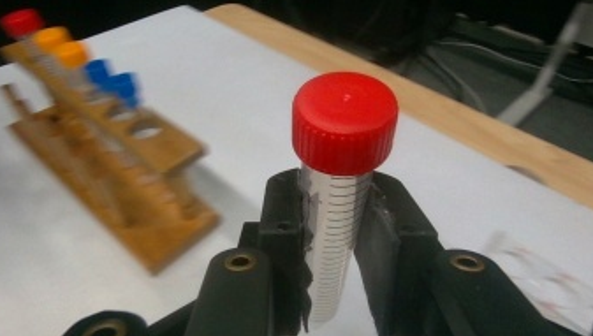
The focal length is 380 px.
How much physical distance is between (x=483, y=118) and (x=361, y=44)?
4.099ft

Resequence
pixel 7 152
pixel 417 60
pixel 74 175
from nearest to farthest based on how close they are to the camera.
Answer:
pixel 74 175 < pixel 7 152 < pixel 417 60

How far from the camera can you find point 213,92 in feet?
1.484

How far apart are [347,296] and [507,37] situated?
2046mm

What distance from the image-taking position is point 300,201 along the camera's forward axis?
0.270 ft

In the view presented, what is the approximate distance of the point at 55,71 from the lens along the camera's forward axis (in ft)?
1.016

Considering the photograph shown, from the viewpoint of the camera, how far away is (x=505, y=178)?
1.176ft

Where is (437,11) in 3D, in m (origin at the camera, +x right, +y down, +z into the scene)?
(0.582, -0.648, 1.606)

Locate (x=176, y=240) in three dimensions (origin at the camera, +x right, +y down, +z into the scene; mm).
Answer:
(-89, 54, 283)

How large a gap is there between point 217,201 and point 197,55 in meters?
0.263

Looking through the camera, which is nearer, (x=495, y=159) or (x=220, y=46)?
(x=495, y=159)

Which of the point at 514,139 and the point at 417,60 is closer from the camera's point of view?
the point at 514,139

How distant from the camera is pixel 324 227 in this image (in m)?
0.082

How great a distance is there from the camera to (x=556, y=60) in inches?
55.87

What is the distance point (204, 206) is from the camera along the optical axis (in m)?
0.307

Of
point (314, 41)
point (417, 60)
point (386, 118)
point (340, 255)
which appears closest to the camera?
point (386, 118)

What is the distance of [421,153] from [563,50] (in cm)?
137.0

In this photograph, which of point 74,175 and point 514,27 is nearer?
point 74,175

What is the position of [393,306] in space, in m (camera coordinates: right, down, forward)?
(0.020, 0.028, 0.077)

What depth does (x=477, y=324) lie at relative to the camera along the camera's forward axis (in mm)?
54

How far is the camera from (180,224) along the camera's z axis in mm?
294

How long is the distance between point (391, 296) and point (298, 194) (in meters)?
0.029

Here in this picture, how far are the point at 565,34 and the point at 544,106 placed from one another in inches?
10.90
